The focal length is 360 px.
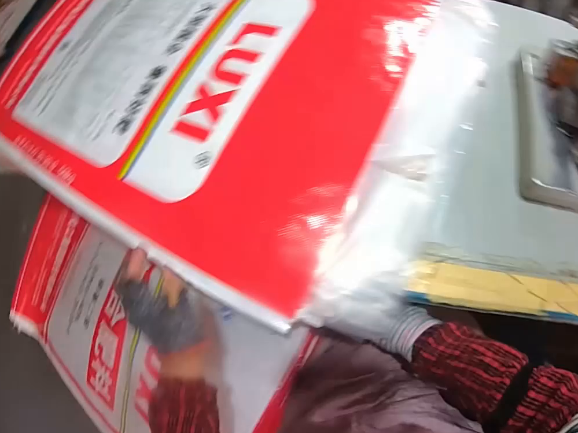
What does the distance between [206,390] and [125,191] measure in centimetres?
32.8

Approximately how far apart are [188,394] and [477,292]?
35.5cm

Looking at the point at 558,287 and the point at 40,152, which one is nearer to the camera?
the point at 558,287

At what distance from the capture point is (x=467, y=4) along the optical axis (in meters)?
0.482

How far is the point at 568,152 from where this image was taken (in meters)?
0.344

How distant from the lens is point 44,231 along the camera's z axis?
89.6cm

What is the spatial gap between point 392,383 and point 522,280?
0.223 m

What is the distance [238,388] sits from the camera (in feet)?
1.622

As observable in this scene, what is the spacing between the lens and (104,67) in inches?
22.79

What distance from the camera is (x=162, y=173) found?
1.589ft

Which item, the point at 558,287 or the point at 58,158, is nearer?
the point at 558,287

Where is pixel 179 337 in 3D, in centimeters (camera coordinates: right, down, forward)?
(-11.8, 12.7, 35.1)

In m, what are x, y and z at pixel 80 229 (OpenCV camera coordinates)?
(-0.621, 0.033, 0.924)

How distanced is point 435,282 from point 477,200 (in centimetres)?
12.3

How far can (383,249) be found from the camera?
42.0 cm

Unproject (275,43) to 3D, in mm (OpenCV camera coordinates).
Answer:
(-27, -272, 513)

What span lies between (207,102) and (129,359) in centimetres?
51.4

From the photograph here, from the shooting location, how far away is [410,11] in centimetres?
49.4

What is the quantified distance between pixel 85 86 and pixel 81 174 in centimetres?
19.7

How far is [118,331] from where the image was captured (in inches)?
25.69
